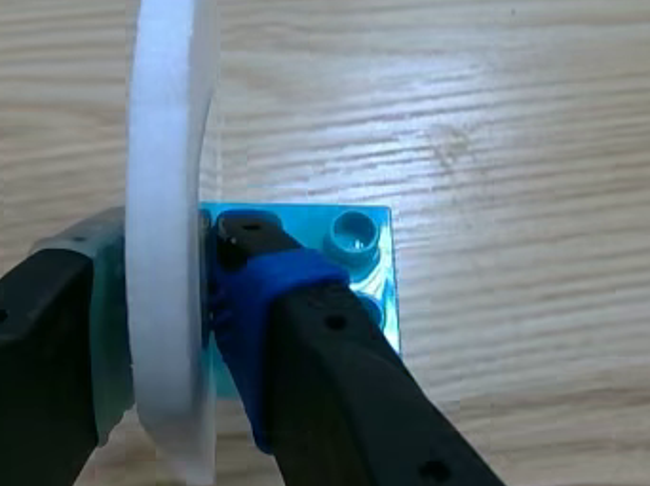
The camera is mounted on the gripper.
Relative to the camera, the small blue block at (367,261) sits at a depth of 13.1 centimetres.
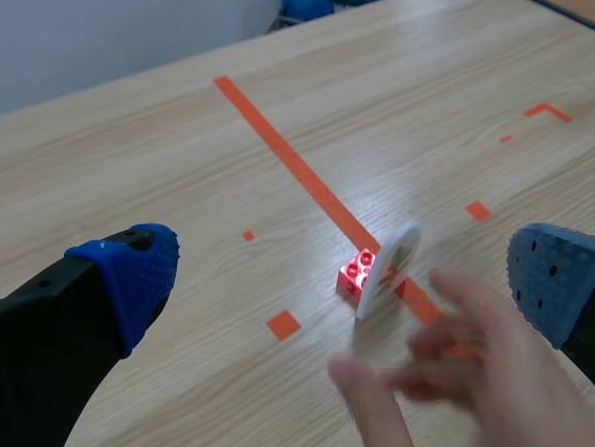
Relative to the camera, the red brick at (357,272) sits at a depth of 32.4 centimetres.
